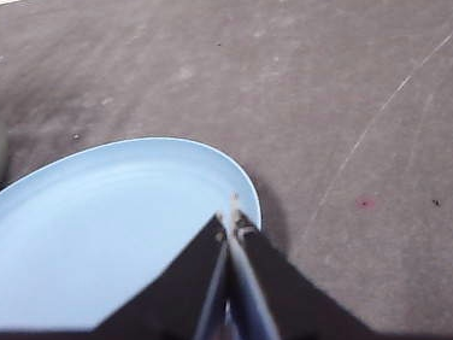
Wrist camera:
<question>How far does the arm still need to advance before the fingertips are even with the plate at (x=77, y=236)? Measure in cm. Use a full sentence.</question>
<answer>For the fingertips to be even with the plate at (x=77, y=236), the arm must advance 16.9 cm.</answer>
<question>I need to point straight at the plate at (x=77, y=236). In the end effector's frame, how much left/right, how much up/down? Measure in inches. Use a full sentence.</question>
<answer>To center the plate at (x=77, y=236) on the tool axis, the gripper moves 3.6 in to the left and 4.5 in down.</answer>
